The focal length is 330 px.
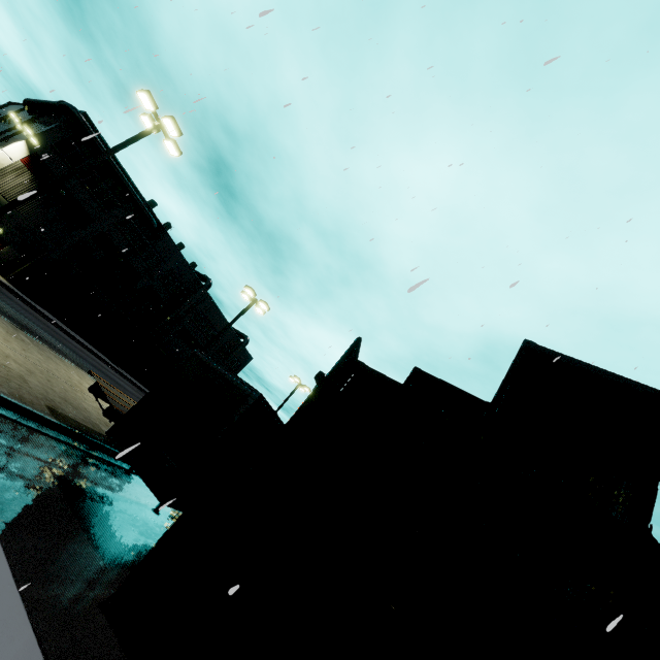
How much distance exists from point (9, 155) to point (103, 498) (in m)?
34.1

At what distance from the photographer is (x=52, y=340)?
22453 millimetres

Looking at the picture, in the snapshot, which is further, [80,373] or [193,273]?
[193,273]

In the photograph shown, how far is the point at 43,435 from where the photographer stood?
28.5ft

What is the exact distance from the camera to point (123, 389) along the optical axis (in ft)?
94.7

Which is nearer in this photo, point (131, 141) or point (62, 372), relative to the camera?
point (131, 141)

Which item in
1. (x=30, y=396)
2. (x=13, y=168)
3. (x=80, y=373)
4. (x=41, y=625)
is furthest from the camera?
(x=13, y=168)

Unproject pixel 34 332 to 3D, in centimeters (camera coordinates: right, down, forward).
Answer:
(-1806, 16, 2017)

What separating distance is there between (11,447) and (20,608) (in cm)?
438

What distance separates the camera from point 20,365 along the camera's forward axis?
11250 mm

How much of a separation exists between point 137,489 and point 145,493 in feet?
1.24

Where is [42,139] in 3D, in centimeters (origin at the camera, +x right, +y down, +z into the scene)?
(-2490, -1650, 2861)

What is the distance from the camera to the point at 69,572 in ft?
16.9

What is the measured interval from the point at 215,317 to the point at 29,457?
149 ft

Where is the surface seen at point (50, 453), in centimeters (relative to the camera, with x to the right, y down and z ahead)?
(-687, 302, 809)

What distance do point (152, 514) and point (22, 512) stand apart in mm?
4781

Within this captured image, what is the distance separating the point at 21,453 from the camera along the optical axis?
7082 mm

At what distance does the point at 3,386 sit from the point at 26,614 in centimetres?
704

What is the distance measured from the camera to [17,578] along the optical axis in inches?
170

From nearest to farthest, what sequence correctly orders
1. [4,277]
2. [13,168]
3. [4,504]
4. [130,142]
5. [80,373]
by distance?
[4,504]
[130,142]
[80,373]
[13,168]
[4,277]

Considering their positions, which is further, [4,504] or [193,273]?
[193,273]

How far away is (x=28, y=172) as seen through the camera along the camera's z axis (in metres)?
28.9

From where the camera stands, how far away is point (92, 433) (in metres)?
10.8
